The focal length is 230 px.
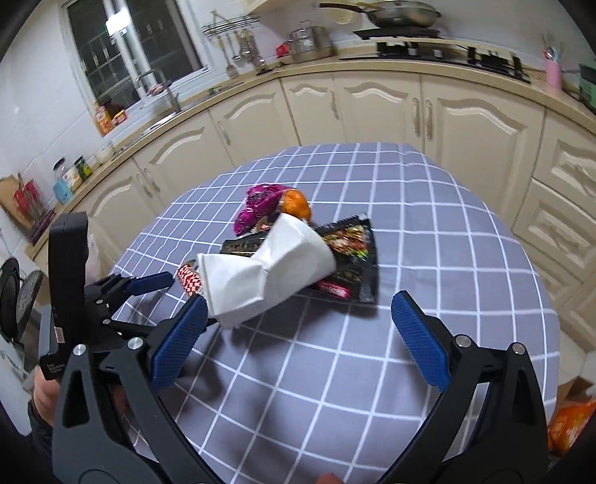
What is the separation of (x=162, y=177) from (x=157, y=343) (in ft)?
3.635

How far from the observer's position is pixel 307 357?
0.468 feet

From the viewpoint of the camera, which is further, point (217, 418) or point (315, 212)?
point (315, 212)

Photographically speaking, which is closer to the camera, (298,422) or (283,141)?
(298,422)

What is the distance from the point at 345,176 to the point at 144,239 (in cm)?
32.8

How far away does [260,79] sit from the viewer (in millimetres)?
1002

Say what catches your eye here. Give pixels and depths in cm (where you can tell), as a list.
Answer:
- napkin [261, 268]: 13.1 cm
- black packet [350, 257]: 17.9 cm
- orange bag [566, 421]

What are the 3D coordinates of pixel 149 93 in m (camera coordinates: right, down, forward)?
(-0.909, -0.828, 0.979)

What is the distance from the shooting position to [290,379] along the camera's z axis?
133 millimetres

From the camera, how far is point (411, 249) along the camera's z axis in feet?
0.584

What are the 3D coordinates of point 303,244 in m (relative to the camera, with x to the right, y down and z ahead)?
(0.002, 0.008, 0.138)

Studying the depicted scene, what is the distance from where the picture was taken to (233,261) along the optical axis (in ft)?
0.436

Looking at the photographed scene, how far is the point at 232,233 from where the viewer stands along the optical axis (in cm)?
26.1

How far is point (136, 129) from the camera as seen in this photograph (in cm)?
114.7

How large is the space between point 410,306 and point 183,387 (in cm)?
18.2

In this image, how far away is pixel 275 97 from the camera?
1.102m

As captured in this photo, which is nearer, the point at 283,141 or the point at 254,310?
the point at 254,310

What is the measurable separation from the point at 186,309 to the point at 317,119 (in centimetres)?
113.1
